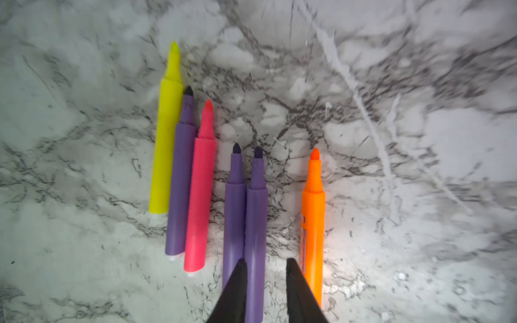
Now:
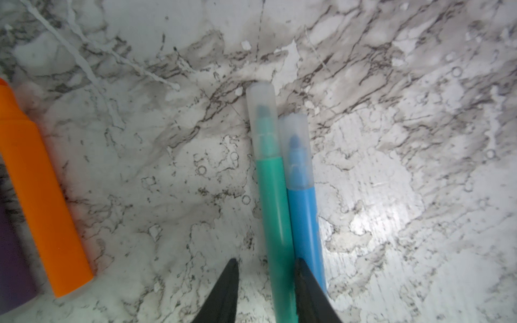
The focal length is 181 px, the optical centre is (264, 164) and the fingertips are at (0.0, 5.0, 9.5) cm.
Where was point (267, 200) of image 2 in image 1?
out of view
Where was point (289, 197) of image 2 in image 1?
out of view
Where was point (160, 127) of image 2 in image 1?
[434, 238]
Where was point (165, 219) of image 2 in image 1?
[401, 312]
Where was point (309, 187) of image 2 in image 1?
out of view
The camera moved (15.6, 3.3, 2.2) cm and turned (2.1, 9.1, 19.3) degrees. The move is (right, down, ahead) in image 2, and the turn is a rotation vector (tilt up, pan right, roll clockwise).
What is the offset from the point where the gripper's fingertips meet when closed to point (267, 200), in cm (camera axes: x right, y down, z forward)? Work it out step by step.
In image 1: out of view, so can't triangulate
Depth by eye ~ 9.6 cm
Right of the camera = (x - centre x) * depth / focal length = (267 - 264) * 9.6 / 181 = 0.2 cm
Down from the camera = (y - centre y) * depth / focal length = (200 - 164) * 9.6 / 181 = 1.9 cm
Offset = (right, down, depth) - fingertips = (0.2, 1.9, 9.6) - (0.0, 5.0, 9.5) = (0.2, -3.1, 0.1) cm
Between the fingers? no
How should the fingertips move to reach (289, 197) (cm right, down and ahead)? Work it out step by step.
In image 1: out of view, so can't triangulate
Depth by eye ~ 9.6 cm
Right of the camera = (x - centre x) * depth / focal length = (289 - 264) * 9.6 / 181 = 1.3 cm
Down from the camera = (y - centre y) * depth / focal length = (197 - 164) * 9.6 / 181 = 1.8 cm
Offset = (right, down, depth) - fingertips = (1.3, 1.8, 9.6) - (0.0, 5.0, 9.5) = (1.3, -3.2, 0.1) cm
Between the fingers? no
